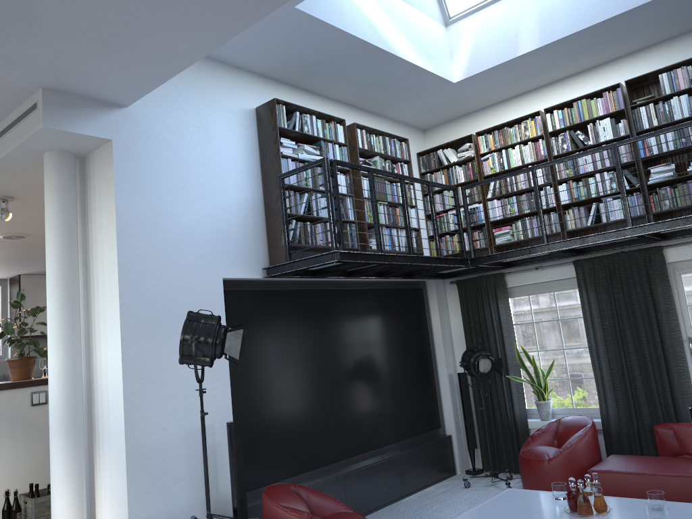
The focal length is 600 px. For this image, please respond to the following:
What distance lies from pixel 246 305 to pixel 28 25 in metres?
2.92

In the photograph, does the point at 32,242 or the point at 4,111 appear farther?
the point at 32,242

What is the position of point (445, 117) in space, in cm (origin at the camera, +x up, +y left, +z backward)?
(156, -132, -796)

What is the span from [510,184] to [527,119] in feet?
2.65

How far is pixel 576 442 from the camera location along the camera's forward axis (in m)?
5.95

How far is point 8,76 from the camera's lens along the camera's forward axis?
13.7ft

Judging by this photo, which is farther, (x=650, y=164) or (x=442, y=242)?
(x=442, y=242)

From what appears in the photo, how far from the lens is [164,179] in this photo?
5038 millimetres

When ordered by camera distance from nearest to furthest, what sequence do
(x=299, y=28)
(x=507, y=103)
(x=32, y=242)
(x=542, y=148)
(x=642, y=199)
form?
(x=299, y=28)
(x=642, y=199)
(x=542, y=148)
(x=507, y=103)
(x=32, y=242)

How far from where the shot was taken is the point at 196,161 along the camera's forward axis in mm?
5329

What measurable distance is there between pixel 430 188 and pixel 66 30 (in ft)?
12.7

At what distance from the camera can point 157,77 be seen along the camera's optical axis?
445cm

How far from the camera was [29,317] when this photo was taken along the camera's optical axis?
10.5 meters

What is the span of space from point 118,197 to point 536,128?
15.5 feet

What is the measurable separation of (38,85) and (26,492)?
3536mm

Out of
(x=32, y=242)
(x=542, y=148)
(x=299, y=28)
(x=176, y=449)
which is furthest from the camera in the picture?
(x=32, y=242)

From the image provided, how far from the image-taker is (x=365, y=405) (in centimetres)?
653

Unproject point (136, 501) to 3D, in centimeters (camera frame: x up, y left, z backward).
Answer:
(-192, 152, -433)

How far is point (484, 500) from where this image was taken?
6.18m

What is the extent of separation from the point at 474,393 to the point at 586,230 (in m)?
2.45

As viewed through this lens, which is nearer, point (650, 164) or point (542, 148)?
point (650, 164)

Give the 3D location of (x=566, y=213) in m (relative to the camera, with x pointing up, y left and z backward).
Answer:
(0.24, -2.47, -6.70)

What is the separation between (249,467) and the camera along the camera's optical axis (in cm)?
524
